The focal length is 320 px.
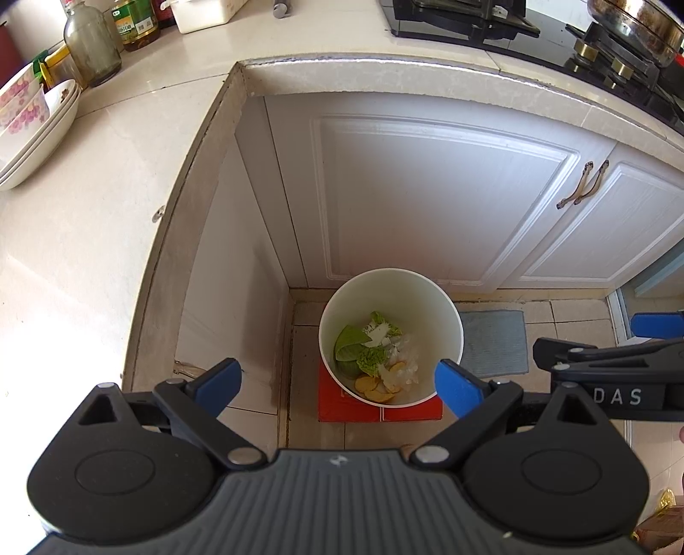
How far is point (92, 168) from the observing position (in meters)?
0.214

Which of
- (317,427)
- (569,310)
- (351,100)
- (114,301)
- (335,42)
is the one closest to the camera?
(114,301)

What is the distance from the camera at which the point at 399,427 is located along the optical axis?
0.875 meters

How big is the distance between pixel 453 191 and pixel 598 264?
67.8 cm

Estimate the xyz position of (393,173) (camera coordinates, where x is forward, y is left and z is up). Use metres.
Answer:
(0.509, -0.092, 0.192)

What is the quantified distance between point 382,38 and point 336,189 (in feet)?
0.975

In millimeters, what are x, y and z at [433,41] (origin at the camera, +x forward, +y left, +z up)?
(290, -116, 299)

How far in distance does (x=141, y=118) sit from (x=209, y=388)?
283mm

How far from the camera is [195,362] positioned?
0.351m

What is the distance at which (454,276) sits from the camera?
2.791 feet

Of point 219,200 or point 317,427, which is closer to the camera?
point 219,200

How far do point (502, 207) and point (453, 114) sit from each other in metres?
0.259

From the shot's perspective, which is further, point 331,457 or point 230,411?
point 230,411

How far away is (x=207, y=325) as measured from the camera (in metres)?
0.391

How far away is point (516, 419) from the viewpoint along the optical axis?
0.084m

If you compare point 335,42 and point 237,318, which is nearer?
point 335,42

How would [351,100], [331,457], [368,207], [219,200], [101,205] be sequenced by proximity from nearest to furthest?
[331,457] < [101,205] < [351,100] < [219,200] < [368,207]

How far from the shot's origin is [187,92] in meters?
0.250

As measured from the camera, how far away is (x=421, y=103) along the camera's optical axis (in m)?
0.368

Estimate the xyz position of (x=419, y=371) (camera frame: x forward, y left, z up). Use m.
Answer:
(0.679, -0.181, -0.188)

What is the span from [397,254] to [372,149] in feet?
1.112

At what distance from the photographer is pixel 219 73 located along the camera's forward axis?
0.861 ft

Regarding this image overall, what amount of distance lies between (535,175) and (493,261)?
331mm
